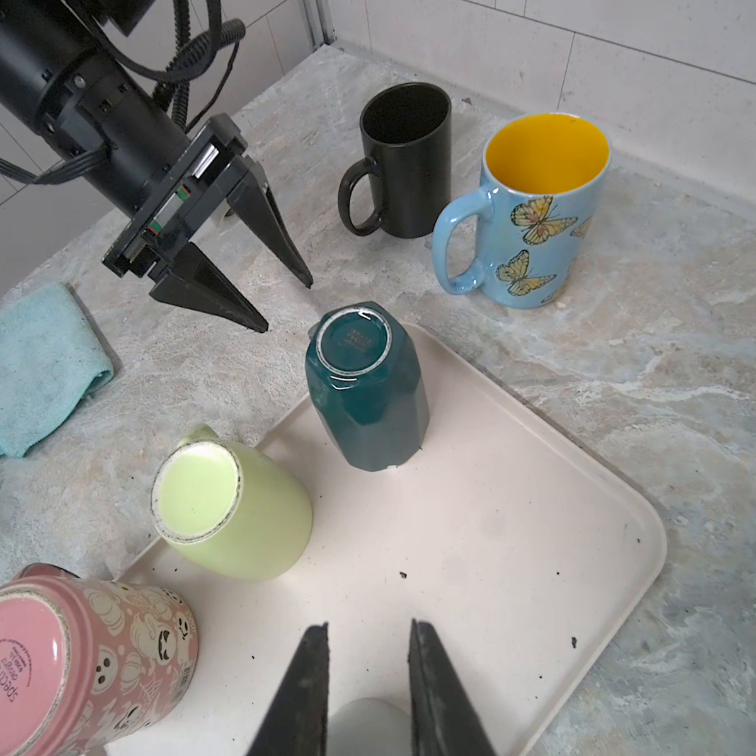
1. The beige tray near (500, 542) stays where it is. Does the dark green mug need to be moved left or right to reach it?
right
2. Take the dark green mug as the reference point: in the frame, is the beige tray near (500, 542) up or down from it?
down
